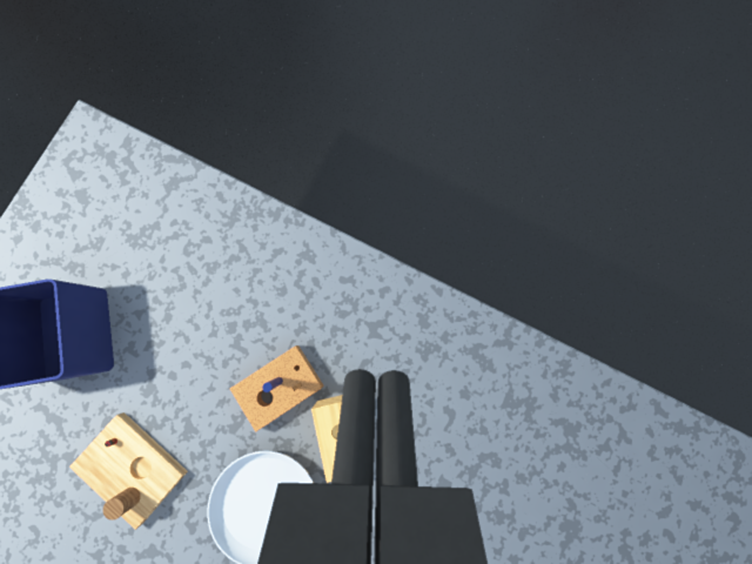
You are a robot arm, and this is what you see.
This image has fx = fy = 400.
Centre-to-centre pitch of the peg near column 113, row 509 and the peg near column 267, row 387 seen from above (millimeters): 191
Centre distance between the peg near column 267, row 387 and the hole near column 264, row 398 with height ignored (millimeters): 23
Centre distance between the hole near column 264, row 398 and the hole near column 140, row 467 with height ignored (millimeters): 147
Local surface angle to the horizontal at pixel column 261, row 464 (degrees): 1
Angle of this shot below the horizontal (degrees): 82
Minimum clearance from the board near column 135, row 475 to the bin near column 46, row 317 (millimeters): 48
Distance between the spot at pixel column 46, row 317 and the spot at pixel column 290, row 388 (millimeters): 287
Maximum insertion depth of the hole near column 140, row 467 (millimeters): 7
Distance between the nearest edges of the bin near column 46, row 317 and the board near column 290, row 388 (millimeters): 136
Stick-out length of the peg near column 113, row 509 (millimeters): 29
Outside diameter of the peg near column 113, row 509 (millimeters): 20
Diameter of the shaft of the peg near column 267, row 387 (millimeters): 9
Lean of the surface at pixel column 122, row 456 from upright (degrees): 90
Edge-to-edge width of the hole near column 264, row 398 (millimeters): 18
